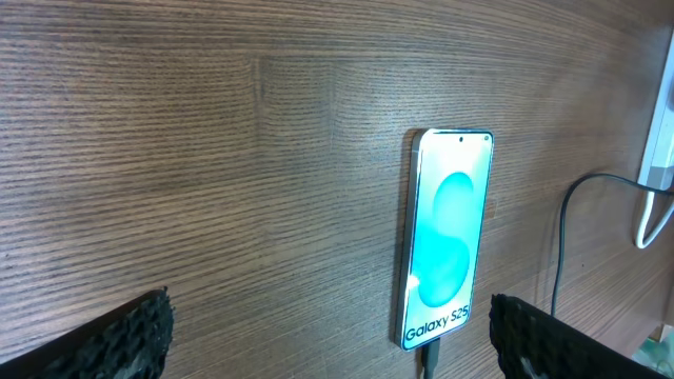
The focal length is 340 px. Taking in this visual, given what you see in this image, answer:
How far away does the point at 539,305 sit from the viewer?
349mm

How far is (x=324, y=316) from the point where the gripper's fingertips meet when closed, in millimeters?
99

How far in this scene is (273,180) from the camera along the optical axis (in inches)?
6.08

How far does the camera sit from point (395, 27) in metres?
0.175

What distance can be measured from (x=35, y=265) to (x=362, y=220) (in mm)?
138

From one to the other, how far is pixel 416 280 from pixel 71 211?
17.8 cm

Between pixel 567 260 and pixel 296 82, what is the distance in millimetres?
364

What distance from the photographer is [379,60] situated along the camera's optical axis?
174 mm

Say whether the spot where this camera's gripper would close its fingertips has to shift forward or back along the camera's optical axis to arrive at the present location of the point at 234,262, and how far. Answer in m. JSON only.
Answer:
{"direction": "forward", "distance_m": 0.057}

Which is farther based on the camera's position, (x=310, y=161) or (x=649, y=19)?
(x=649, y=19)

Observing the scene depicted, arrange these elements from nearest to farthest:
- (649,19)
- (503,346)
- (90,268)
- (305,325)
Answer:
(503,346) < (90,268) < (305,325) < (649,19)

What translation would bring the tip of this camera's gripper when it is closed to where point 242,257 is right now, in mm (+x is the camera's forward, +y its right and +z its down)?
(58, -42, -4)

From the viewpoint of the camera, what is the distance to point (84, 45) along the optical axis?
0.109 meters

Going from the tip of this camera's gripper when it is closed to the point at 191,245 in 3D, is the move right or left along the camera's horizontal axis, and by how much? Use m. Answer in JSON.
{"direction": "left", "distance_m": 0.059}

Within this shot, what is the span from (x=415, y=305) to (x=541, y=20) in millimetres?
224

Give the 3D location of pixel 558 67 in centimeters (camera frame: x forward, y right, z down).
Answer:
(27.4, 18.0, -10.0)

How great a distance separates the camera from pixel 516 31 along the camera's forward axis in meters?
0.233

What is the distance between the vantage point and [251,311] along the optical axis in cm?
16.1

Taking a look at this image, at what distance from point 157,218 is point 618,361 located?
0.460 feet

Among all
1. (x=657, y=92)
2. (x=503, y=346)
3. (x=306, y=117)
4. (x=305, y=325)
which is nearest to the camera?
(x=503, y=346)

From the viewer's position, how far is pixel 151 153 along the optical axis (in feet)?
0.410

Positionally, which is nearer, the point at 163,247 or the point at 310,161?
the point at 163,247

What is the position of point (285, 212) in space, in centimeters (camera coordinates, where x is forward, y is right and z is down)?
(16.1, -2.4, 1.0)

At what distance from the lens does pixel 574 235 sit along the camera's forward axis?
1.191 ft

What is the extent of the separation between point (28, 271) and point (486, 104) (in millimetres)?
250

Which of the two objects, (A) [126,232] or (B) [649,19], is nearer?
(A) [126,232]

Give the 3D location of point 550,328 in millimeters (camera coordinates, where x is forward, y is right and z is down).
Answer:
(75, 47, 31)
